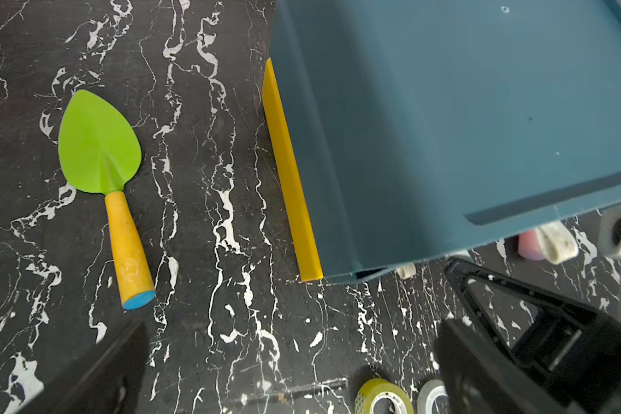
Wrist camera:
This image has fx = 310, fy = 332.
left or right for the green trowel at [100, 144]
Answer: left
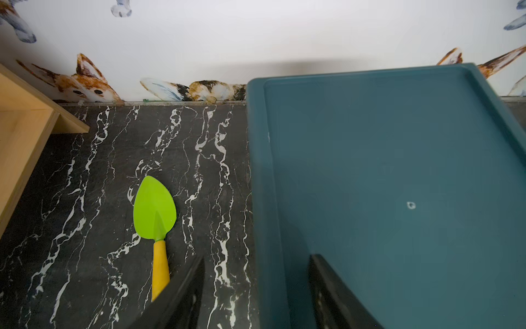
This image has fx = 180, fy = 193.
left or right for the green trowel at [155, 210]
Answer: left
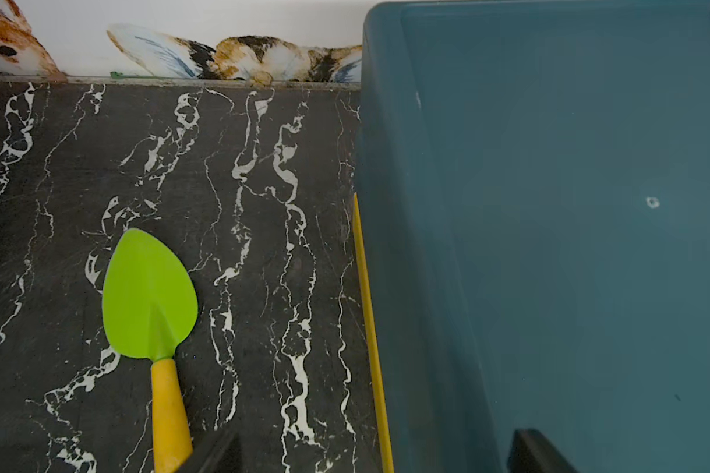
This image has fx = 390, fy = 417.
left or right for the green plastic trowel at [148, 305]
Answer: left
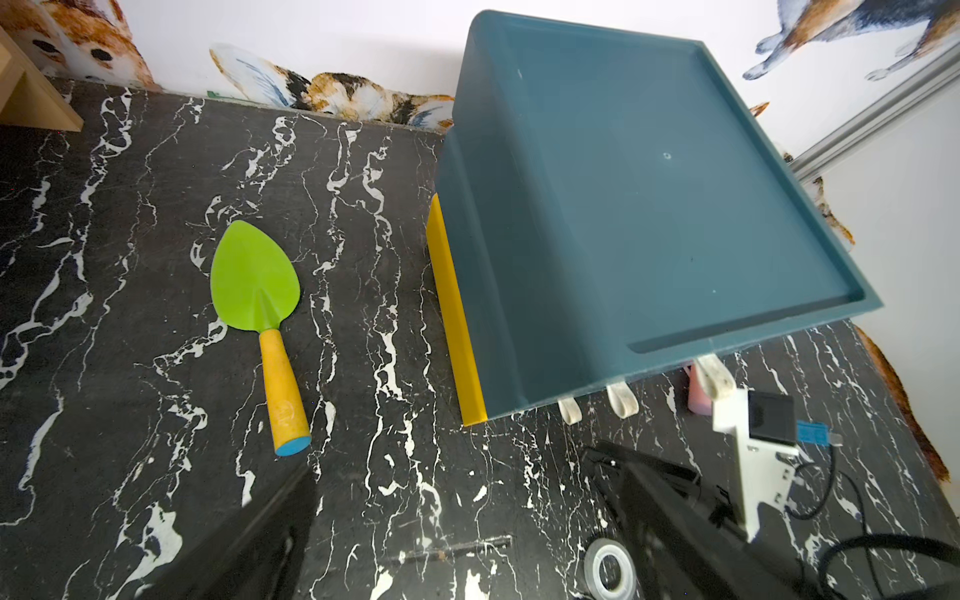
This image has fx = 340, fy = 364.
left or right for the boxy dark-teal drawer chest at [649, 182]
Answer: right
